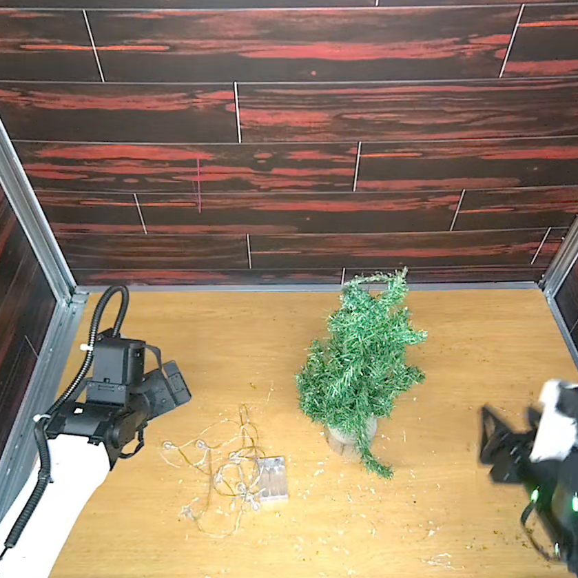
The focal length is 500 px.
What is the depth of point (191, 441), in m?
0.967
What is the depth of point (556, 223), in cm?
111.3
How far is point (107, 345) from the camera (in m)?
0.616
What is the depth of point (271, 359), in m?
1.089
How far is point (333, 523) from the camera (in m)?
0.873
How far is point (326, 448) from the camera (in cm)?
95.8
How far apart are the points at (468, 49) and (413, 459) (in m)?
0.711
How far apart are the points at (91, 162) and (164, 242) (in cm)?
22.4
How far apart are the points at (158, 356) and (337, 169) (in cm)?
54.9
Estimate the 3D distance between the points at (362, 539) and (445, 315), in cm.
55.8
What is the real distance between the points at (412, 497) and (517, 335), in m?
0.474
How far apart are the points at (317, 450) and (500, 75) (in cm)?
73.5
